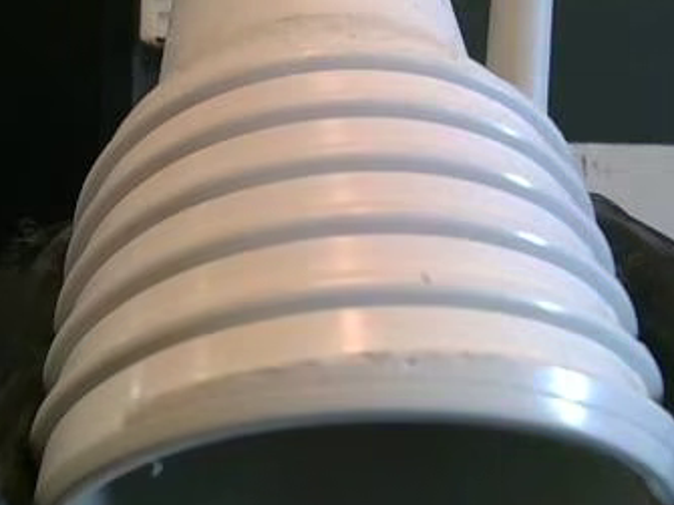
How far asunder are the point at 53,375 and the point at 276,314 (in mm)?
20

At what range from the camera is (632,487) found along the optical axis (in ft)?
0.217

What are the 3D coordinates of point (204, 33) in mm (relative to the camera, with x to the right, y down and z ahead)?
(-12, -19, 69)

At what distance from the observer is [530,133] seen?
2.65 inches

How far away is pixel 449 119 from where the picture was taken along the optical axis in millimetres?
61

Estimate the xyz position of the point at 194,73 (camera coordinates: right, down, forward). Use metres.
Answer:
(-0.011, -0.014, 0.063)

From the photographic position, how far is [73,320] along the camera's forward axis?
6.0cm

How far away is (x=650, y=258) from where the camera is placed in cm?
7.6

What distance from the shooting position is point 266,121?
0.058 m

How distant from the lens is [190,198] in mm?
58

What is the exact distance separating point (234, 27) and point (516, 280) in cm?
3.2

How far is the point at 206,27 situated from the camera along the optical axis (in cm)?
7.0

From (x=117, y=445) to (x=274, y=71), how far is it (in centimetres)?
2.9

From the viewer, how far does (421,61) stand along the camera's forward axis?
6.3 centimetres

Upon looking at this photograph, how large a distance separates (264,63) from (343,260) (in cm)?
1.7

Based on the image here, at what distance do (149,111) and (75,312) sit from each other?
0.017 m

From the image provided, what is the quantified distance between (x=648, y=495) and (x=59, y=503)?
0.043 meters

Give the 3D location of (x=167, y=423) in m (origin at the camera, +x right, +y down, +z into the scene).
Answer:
(-0.011, 0.011, 0.052)
